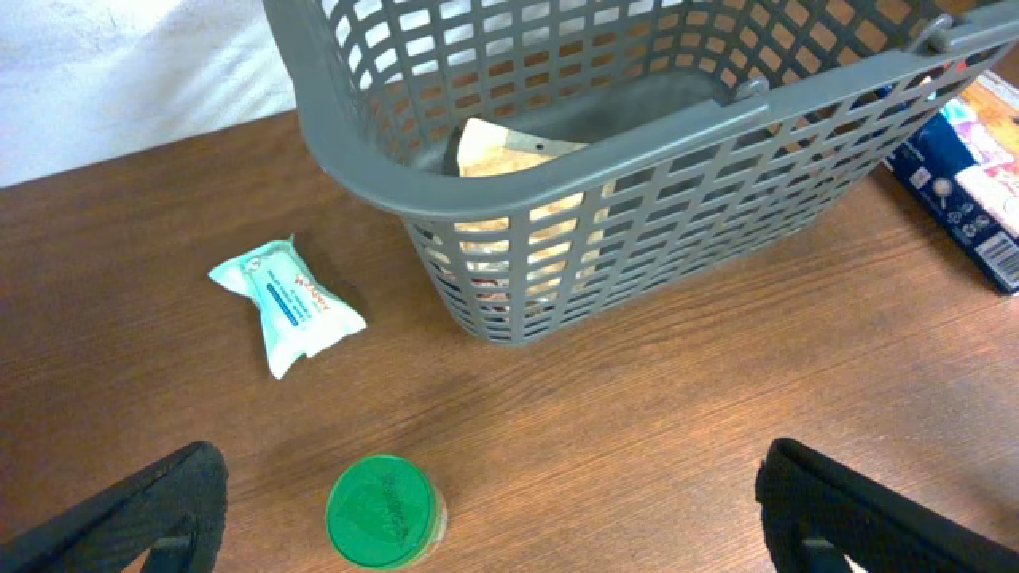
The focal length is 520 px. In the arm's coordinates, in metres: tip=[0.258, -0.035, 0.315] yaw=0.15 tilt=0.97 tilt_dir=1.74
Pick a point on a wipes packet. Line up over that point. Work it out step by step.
Wipes packet: at (309, 319)
Spot straight below the gripper: (519, 550)
Offset right in the picture ~ -0.179 m
Offset up in the picture ~ 0.173 m
Picture right, in the arm's axes = (cos(yaw), sin(yaw)) = (cos(0.15), sin(0.15)) = (0.989, 0.149)
Picture up, in the arm's axes = (-sin(yaw), cos(yaw)) = (-0.149, 0.989)
Move = offset right * picture right + offset up * picture up = -0.179 * (0.989, 0.149) + 0.173 * (-0.149, 0.989) = (-0.203, 0.144) m
Goal = tip + move = (0.258, -0.035) + (-0.203, 0.144) = (0.055, 0.109) m
Length of the move = sqrt((-0.203)**2 + 0.144**2) = 0.249 m
Lined up already (within 0.02 m)? 0.249 >= 0.02, so no
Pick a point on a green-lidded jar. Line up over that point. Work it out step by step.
Green-lidded jar: at (387, 503)
Spot straight below the gripper: (519, 550)
Offset right in the picture ~ -0.081 m
Offset up in the picture ~ 0.021 m
Picture right, in the arm's axes = (cos(yaw), sin(yaw)) = (cos(0.15), sin(0.15)) = (0.989, 0.149)
Picture up, in the arm's axes = (-sin(yaw), cos(yaw)) = (-0.149, 0.989)
Move = offset right * picture right + offset up * picture up = -0.081 * (0.989, 0.149) + 0.021 * (-0.149, 0.989) = (-0.083, 0.009) m
Goal = tip + move = (0.258, -0.035) + (-0.083, 0.009) = (0.175, -0.026) m
Length of the move = sqrt((-0.083)**2 + 0.009**2) = 0.083 m
Lined up already (within 0.02 m)? 0.083 >= 0.02, so no
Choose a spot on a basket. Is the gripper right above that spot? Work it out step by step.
Basket: at (741, 102)
Spot straight below the gripper: (519, 550)
Offset right in the picture ~ 0.089 m
Offset up in the picture ~ 0.146 m
Picture right, in the arm's axes = (cos(yaw), sin(yaw)) = (cos(0.15), sin(0.15)) = (0.989, 0.149)
Picture up, in the arm's axes = (-sin(yaw), cos(yaw)) = (-0.149, 0.989)
Move = offset right * picture right + offset up * picture up = 0.089 * (0.989, 0.149) + 0.146 * (-0.149, 0.989) = (0.066, 0.158) m
Goal = tip + move = (0.258, -0.035) + (0.066, 0.158) = (0.324, 0.123) m
Length of the move = sqrt(0.066**2 + 0.158**2) = 0.171 m
Lined up (within 0.02 m)? 0.171 >= 0.02, so no
